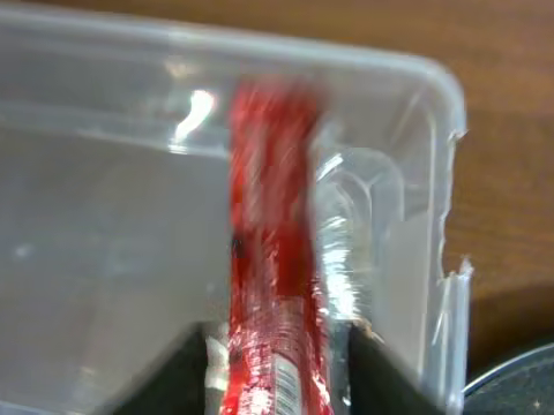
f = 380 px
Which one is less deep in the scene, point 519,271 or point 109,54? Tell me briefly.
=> Point 519,271, I think.
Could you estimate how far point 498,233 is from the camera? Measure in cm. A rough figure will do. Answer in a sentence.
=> Point 498,233 sits about 23 centimeters away.
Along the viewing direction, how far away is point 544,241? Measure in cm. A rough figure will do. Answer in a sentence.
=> The depth is 23 centimeters.
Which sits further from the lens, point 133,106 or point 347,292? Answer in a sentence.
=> I think point 133,106.
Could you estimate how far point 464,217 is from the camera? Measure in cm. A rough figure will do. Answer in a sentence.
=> The camera is 23 centimeters from point 464,217.
